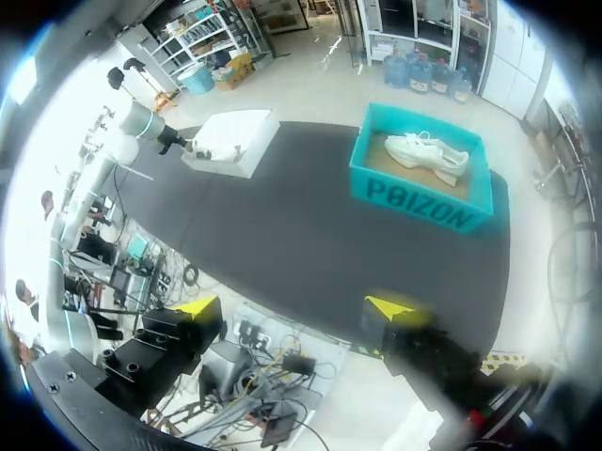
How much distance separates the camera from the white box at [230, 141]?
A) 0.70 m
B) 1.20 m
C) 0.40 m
A) 0.70 m
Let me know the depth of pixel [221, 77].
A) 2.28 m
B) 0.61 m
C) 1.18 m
A) 2.28 m
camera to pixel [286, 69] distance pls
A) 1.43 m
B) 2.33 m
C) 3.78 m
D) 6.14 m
B) 2.33 m
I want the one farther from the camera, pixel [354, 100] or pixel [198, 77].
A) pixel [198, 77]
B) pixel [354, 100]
A) pixel [198, 77]
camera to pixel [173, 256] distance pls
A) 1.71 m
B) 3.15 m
A) 1.71 m
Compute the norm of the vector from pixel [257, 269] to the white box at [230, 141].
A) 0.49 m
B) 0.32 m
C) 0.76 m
A) 0.49 m
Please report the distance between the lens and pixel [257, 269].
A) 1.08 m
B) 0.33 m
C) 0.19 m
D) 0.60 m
D) 0.60 m
